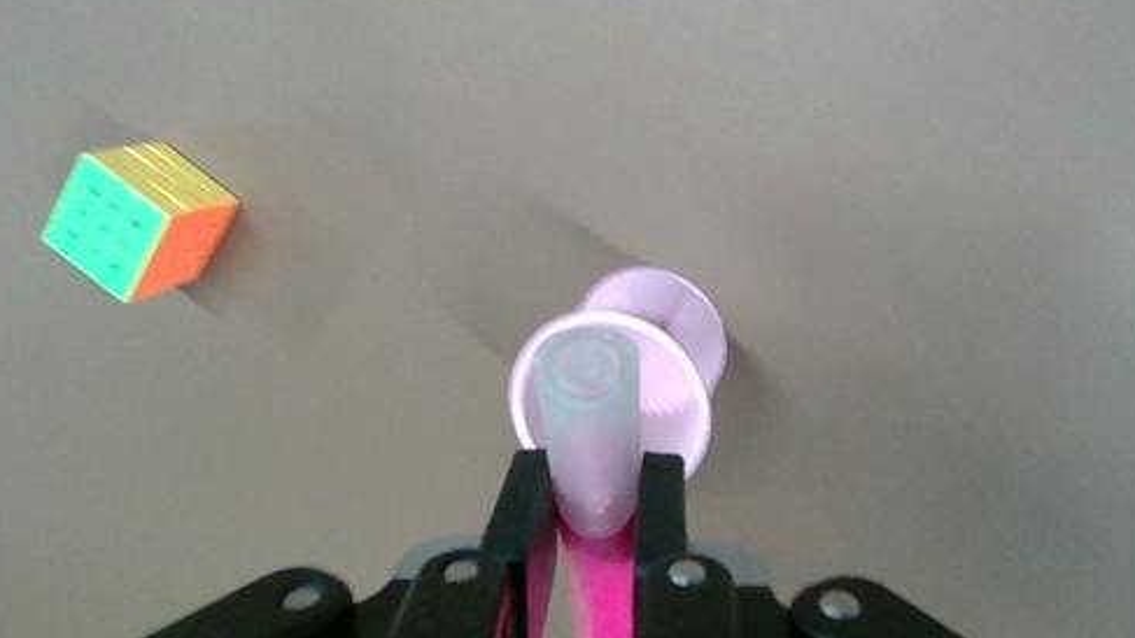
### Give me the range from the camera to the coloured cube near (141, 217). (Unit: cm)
47 centimeters

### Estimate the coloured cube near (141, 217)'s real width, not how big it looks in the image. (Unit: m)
0.09 meters

